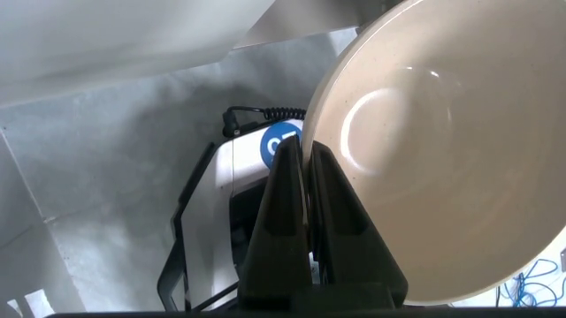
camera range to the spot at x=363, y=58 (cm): 11.7
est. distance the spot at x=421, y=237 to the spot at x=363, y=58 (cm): 10.1
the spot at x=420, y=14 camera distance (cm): 11.1
